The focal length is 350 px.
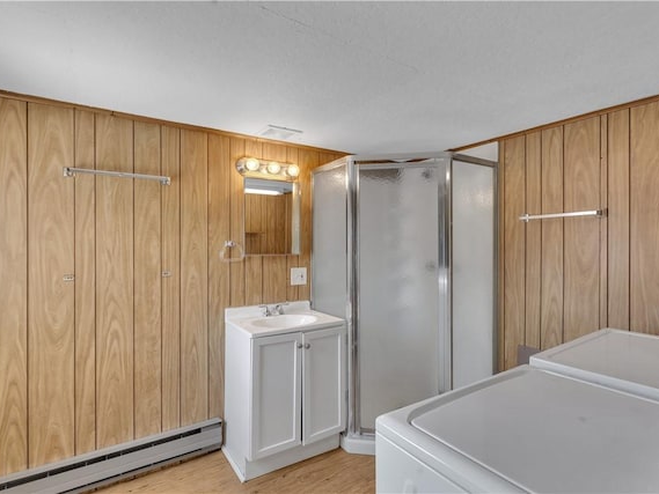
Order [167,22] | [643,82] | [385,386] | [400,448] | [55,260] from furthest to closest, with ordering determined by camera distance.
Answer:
[385,386] → [55,260] → [643,82] → [167,22] → [400,448]

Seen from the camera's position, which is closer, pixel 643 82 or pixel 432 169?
pixel 643 82

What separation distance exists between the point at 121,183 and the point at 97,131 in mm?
313

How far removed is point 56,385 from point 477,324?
2.63 meters

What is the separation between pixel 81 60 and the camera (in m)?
1.51

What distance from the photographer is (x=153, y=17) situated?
48.2 inches

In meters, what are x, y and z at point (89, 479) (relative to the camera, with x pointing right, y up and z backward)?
(-1.37, -1.34, -2.08)

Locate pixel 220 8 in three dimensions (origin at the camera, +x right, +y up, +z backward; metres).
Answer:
(-0.36, 0.79, -1.18)

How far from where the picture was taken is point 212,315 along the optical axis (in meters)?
2.48

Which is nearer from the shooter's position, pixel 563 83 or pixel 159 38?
pixel 159 38

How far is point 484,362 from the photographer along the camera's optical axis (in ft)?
8.32

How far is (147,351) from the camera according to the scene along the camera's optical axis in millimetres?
2269

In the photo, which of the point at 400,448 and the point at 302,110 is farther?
the point at 302,110

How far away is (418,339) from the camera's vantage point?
2.38 meters

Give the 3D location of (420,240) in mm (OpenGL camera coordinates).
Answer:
(619, 47, -2354)

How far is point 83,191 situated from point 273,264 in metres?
1.26

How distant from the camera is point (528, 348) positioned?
2366 mm

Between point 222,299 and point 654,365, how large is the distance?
91.2 inches

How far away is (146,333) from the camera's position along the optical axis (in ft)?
7.43

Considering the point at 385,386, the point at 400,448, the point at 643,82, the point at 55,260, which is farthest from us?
the point at 385,386

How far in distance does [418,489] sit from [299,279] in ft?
6.87

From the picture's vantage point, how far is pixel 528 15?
1.17 metres

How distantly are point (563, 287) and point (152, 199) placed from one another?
8.76 ft
